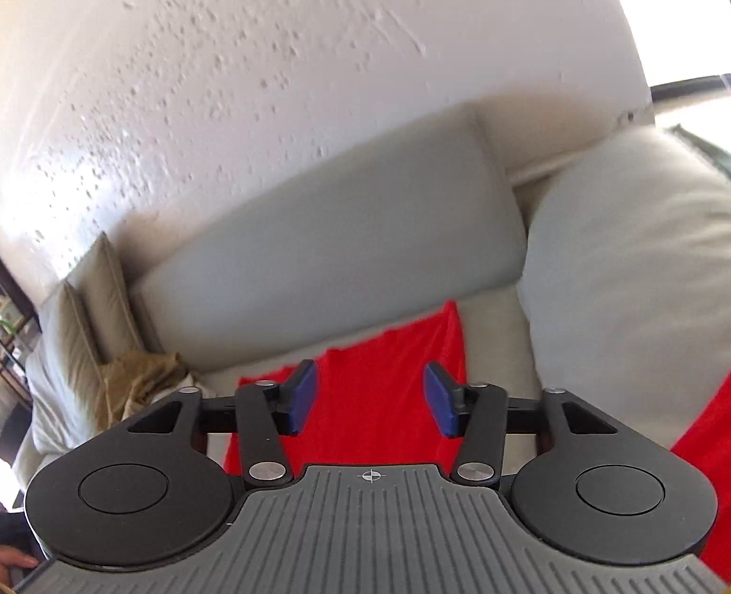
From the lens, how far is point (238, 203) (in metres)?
0.697

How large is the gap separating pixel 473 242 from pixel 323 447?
1.100 ft

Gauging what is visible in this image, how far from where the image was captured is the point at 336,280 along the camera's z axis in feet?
1.836

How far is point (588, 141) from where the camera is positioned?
1.605 feet

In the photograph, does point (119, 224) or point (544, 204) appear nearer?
point (544, 204)

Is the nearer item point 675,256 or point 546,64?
point 675,256

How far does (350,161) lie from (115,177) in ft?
2.126

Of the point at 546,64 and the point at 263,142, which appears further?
the point at 263,142

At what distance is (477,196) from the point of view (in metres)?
0.452

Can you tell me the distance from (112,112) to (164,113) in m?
0.178

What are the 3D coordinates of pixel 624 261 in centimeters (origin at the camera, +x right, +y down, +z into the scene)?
(25.3, -3.4, 27.5)

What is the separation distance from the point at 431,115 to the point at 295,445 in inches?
20.52

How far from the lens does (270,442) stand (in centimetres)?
6.9

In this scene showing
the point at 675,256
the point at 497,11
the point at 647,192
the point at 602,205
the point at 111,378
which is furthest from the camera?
the point at 111,378

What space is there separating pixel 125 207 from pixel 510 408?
0.974 metres

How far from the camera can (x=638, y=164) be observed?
1.037 ft

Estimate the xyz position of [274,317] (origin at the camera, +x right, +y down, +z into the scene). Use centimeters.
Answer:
(-16.6, 3.7, 62.7)

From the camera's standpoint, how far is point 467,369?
0.393 meters

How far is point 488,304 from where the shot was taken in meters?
0.455

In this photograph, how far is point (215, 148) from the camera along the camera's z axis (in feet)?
2.039

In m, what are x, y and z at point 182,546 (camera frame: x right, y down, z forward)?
(-0.027, 0.037, 0.037)

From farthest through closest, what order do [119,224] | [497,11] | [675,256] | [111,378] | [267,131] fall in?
1. [119,224]
2. [111,378]
3. [267,131]
4. [497,11]
5. [675,256]

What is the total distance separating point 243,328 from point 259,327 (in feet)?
0.147
